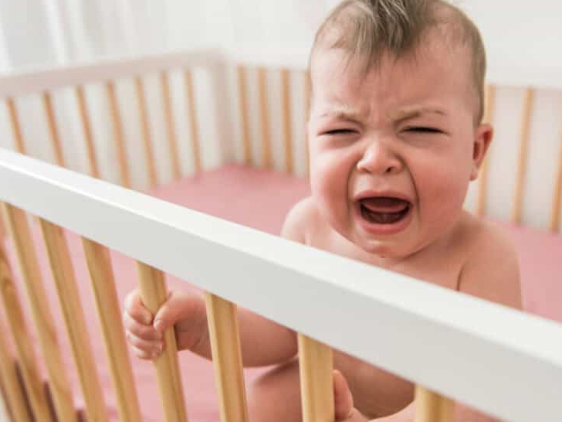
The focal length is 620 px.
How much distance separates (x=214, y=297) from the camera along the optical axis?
436 mm

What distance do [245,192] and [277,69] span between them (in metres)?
0.34

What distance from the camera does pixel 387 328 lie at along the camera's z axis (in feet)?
1.06

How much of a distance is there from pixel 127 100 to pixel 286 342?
105cm

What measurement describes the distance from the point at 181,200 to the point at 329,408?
108cm

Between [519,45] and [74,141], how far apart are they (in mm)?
1014

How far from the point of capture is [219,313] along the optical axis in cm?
44

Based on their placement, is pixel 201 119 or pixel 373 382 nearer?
pixel 373 382

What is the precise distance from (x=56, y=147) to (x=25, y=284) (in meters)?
0.68

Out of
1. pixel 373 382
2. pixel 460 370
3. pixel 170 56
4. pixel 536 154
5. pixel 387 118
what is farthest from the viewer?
pixel 170 56

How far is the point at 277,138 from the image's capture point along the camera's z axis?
1683 millimetres

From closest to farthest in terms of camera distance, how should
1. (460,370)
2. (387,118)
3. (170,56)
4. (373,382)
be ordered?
(460,370)
(387,118)
(373,382)
(170,56)

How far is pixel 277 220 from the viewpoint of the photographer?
1317 mm

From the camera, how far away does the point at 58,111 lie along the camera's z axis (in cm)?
147

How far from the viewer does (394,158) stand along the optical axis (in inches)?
19.2

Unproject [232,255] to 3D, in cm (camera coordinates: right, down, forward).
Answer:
(-3, 3, 40)

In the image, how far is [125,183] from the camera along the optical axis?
58.4 inches

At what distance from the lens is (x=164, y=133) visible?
5.39ft

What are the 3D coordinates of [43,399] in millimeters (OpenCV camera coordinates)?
(-329, 261, 877)

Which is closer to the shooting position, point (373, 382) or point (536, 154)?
point (373, 382)

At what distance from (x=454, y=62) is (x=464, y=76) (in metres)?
0.02

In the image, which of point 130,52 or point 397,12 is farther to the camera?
point 130,52

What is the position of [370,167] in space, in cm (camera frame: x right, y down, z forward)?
(7, -3, 48)
